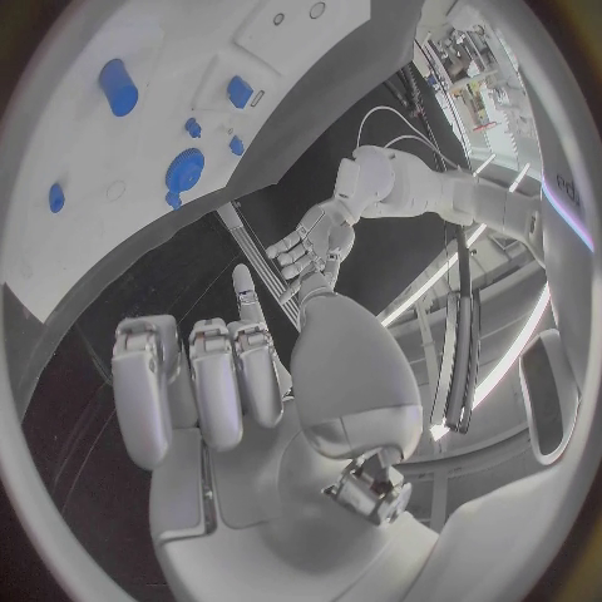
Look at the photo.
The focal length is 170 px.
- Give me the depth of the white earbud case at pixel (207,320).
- I can't see the white earbud case here.
- Which one is more distant from the lens: pixel (190,167) or pixel (315,113)?
- Pixel (315,113) sits farther back.
- Please report the distance between the lens and the gear at pixel (186,169).
- 0.175 metres or so.
